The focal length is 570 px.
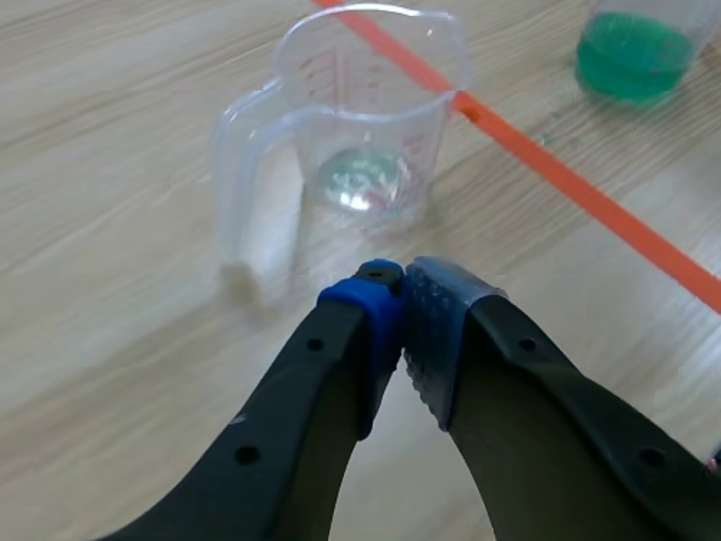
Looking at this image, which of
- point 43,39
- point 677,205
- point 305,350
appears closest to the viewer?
point 305,350

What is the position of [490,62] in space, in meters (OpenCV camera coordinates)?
(0.094, -0.152, 0.409)

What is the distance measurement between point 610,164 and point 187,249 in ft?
0.849

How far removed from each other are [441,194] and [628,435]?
10.77 inches

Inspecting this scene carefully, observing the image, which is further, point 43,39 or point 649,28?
point 43,39

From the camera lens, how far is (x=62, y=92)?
38.1 cm

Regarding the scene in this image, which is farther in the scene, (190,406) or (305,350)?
(190,406)

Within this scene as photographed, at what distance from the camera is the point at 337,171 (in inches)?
11.46

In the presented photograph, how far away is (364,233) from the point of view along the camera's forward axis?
12.36 inches

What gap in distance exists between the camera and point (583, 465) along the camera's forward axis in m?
0.067

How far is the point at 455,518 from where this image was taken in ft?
0.751

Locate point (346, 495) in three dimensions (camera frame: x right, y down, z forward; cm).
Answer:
(-0.6, 9.3, 23.3)

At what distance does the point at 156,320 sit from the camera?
0.914 ft

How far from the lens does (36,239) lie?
306mm

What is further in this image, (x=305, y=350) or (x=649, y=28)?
(x=649, y=28)

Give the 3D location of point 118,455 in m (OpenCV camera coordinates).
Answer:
(-0.103, 0.079, 0.240)

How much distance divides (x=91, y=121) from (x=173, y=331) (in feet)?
0.576

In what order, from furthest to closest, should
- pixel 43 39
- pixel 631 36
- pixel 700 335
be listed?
1. pixel 43 39
2. pixel 631 36
3. pixel 700 335

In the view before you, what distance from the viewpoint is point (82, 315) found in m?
0.279

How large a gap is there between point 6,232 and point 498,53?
0.346 m

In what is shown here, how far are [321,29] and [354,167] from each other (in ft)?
0.289

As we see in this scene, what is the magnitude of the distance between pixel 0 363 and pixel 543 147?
0.324 metres

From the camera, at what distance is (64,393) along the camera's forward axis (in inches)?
10.06
